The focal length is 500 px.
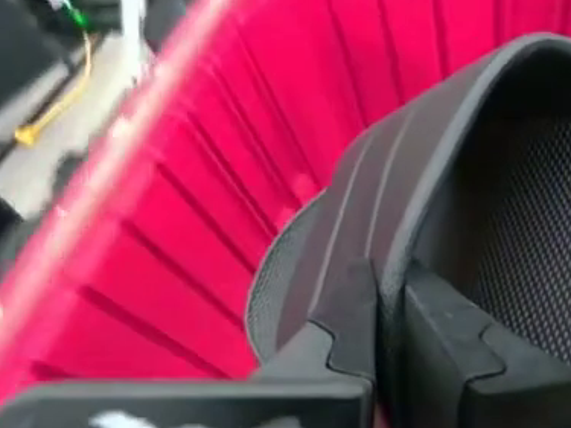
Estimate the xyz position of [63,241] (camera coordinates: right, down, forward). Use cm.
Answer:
(-9.1, 1.1, 21.2)

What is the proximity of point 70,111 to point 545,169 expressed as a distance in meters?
2.278

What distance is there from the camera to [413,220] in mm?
93

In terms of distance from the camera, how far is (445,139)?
0.097 meters

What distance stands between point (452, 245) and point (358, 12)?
178 millimetres

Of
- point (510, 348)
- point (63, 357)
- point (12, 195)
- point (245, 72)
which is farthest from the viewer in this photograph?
point (12, 195)

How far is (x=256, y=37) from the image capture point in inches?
11.58

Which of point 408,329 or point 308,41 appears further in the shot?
point 308,41

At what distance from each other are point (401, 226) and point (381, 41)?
221 millimetres

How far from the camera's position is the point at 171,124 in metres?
0.257

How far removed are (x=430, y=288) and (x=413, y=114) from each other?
0.054m

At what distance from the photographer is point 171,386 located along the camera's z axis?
36 mm

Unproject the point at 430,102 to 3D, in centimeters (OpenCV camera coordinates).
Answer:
(3.6, -2.7, 11.6)

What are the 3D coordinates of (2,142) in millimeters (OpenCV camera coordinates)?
(-1196, -307, 2187)

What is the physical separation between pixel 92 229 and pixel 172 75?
90 mm

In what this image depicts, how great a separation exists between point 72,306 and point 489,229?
0.172 m

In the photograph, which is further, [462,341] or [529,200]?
[529,200]

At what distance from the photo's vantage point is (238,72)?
295mm

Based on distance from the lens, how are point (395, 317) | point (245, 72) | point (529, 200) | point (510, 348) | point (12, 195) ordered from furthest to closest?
1. point (12, 195)
2. point (245, 72)
3. point (529, 200)
4. point (395, 317)
5. point (510, 348)

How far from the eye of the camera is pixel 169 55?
265 millimetres

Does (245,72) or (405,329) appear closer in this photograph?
(405,329)

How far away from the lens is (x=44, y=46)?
2302 mm

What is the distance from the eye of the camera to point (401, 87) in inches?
12.09
